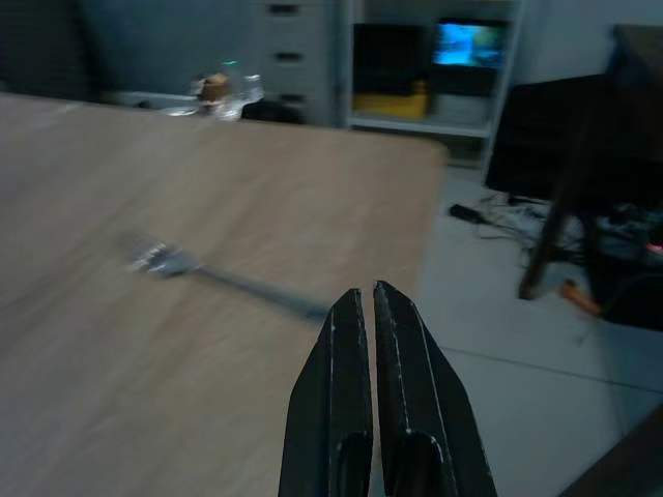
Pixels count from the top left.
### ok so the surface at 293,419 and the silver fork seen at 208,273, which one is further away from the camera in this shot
The silver fork seen at 208,273

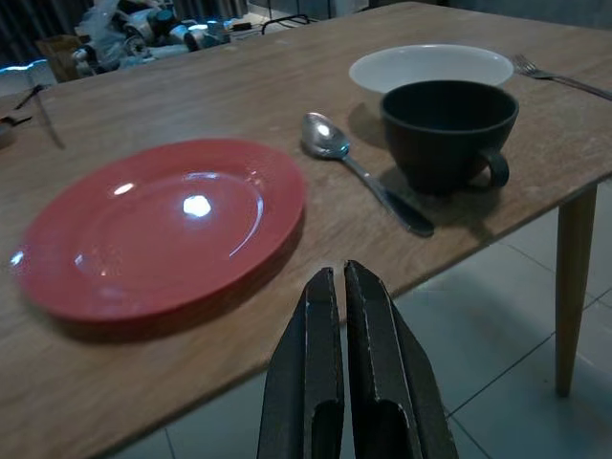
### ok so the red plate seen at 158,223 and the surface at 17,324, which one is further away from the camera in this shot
The red plate seen at 158,223

